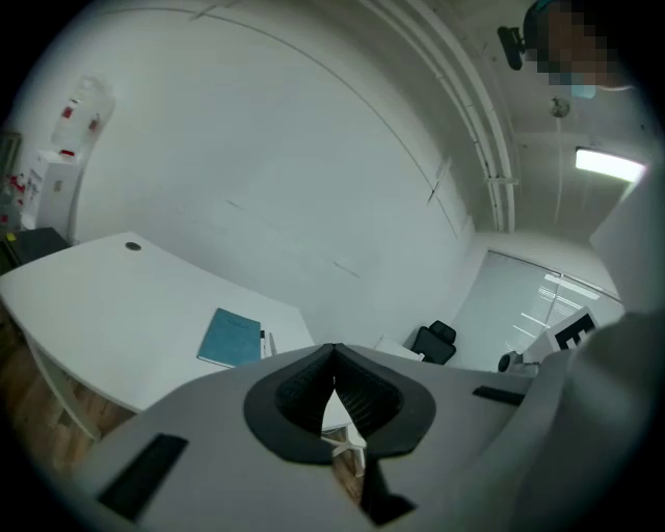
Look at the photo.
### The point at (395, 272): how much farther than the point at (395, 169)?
29.6 centimetres

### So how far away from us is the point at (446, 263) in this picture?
166.7 centimetres

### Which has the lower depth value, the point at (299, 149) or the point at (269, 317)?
The point at (269, 317)

